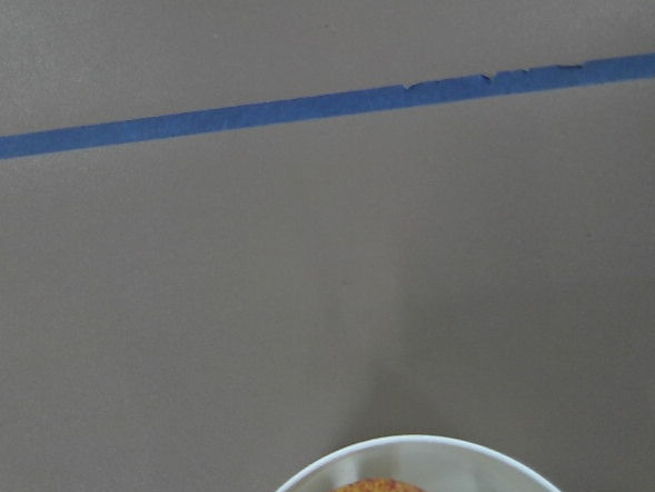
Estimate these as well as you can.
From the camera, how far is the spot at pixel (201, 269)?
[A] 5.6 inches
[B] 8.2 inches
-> B
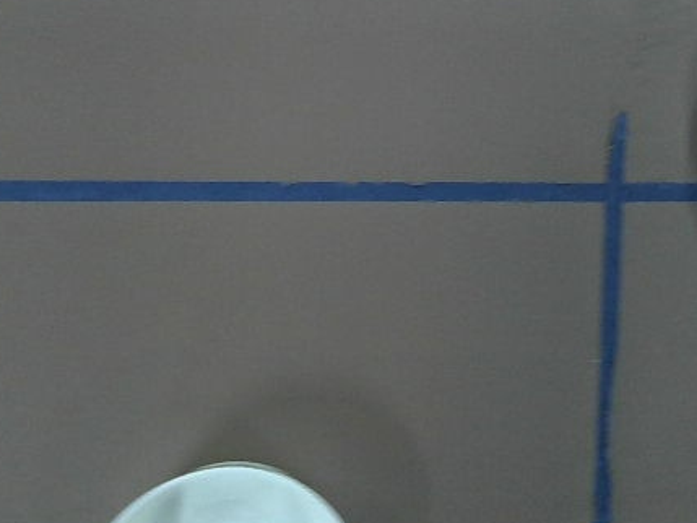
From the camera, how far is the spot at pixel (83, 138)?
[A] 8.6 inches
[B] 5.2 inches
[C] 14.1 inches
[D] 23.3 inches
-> C
